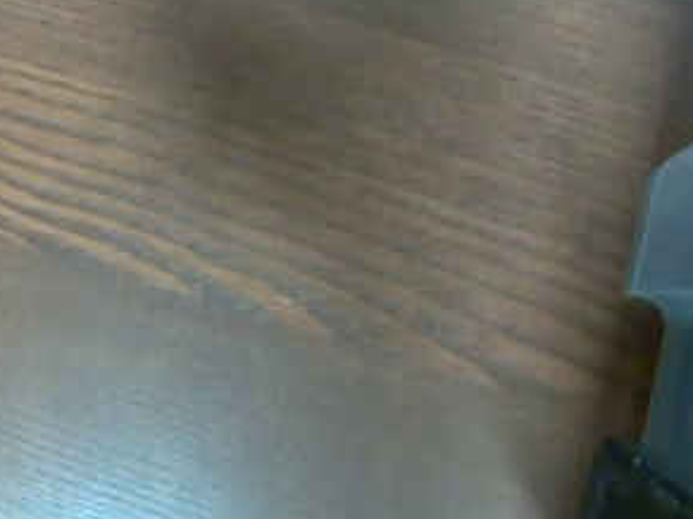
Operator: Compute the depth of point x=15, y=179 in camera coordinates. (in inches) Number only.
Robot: 13.0
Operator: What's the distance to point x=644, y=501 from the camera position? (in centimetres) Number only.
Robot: 8.7
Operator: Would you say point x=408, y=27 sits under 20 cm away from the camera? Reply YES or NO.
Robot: NO
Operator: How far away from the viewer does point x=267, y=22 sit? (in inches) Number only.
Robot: 14.1
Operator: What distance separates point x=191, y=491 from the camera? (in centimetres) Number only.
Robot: 33.0
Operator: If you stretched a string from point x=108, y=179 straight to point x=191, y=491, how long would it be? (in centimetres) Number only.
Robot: 14.1
